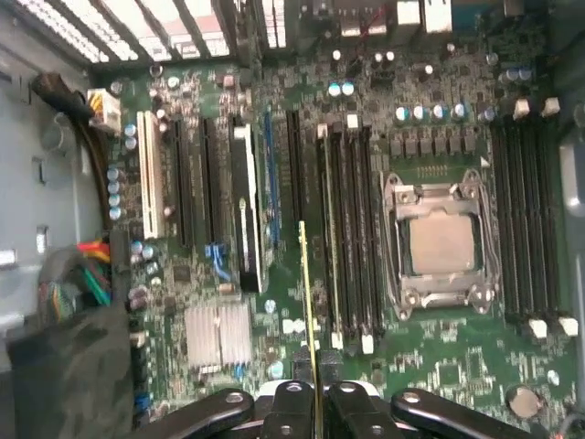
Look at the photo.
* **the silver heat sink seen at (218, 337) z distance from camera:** 25 centimetres
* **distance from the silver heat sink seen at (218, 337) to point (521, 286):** 21 centimetres
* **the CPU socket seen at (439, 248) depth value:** 25 centimetres
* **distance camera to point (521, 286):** 25 centimetres
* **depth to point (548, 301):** 25 centimetres
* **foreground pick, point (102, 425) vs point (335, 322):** point (102, 425)
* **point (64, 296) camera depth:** 19 centimetres
